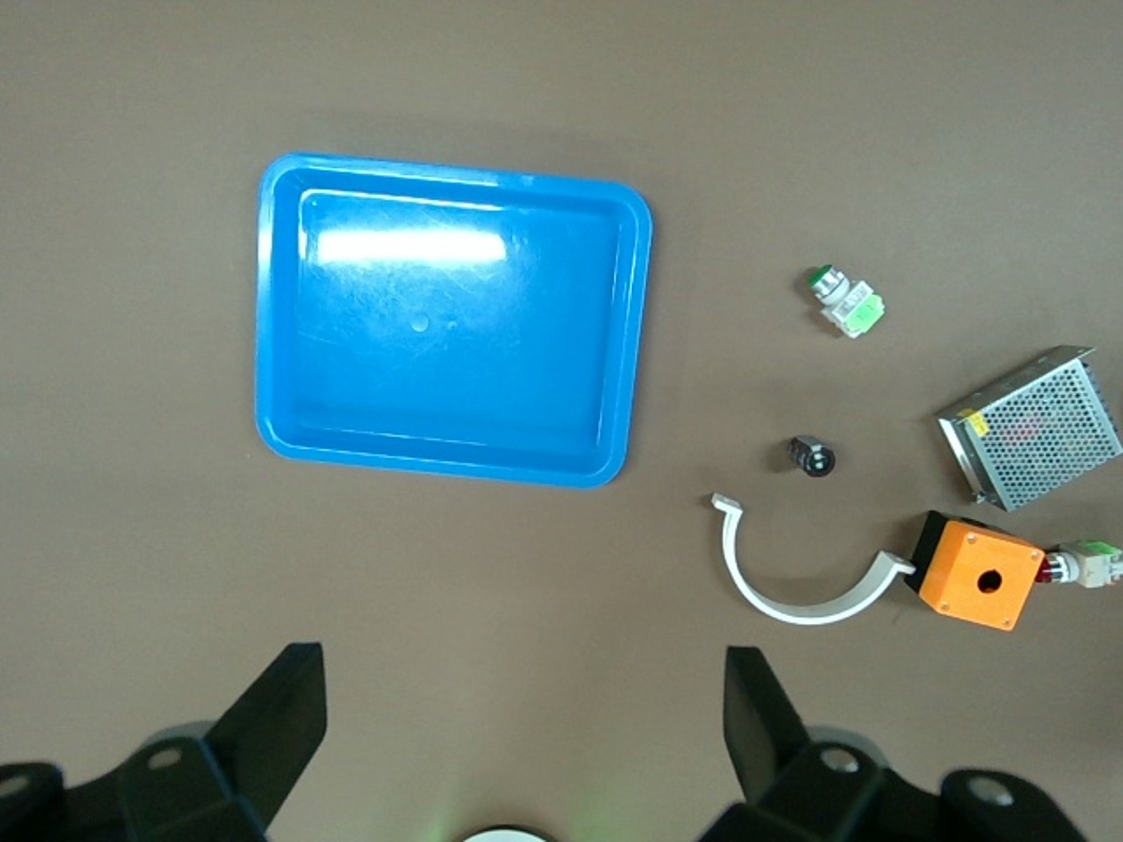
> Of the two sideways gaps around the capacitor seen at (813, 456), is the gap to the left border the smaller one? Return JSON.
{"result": "no"}
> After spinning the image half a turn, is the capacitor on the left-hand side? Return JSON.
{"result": "yes"}
